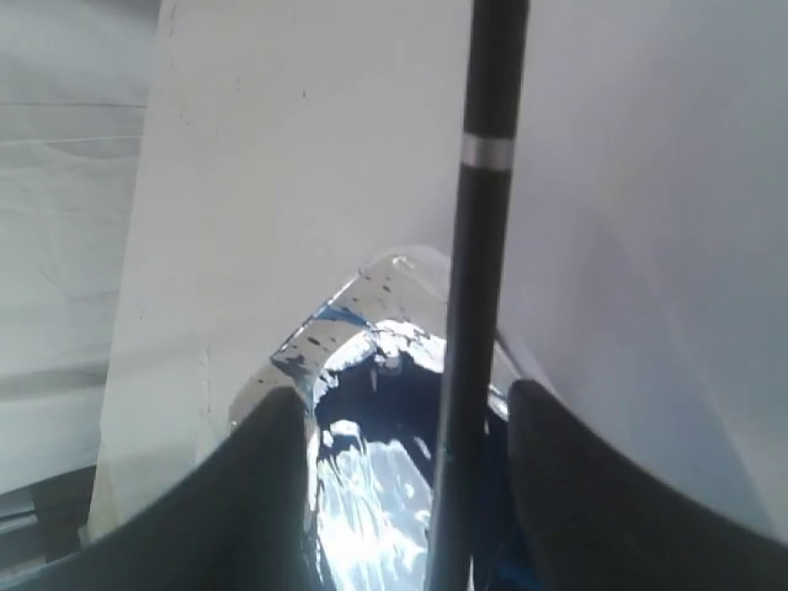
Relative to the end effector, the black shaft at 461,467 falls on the right.
